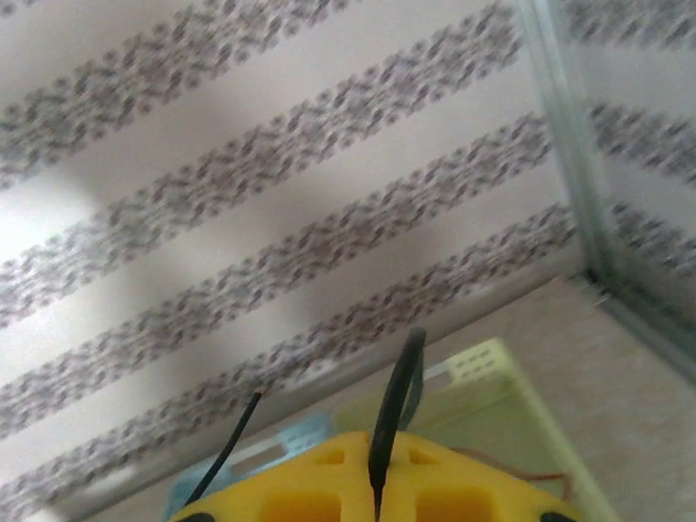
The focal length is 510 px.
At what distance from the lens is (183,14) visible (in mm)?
524

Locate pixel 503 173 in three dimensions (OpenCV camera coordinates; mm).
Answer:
(200, -113, 641)

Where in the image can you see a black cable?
(401, 372)

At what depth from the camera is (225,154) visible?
1.924 ft

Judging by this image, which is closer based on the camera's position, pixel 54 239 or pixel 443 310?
pixel 54 239

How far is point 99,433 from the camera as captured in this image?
714 millimetres

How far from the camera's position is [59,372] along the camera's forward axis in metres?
0.668

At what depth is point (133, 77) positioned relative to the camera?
21.30 inches

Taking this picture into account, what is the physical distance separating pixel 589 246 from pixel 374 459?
2.274ft

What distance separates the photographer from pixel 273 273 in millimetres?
654

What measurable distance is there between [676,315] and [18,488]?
3.009 feet

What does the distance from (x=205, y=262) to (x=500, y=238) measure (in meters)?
0.390

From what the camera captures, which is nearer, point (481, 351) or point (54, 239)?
point (481, 351)

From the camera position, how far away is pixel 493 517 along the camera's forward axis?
6.4 centimetres

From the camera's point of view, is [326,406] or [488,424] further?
[326,406]

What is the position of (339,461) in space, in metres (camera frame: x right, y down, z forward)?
(-0.001, 0.032, 0.080)

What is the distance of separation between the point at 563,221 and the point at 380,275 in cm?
26.4

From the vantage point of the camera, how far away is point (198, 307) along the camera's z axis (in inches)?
25.95
